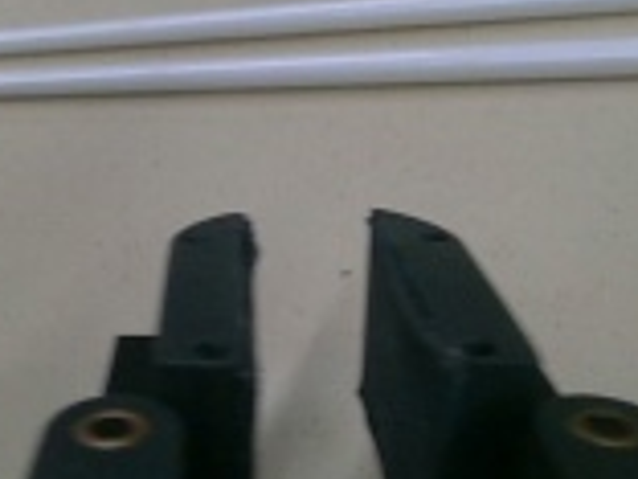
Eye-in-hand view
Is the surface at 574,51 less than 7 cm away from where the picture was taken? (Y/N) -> N
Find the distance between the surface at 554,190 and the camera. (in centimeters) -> Close to 15.4 cm.
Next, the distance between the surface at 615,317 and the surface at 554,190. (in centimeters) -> About 2.4 cm apart.
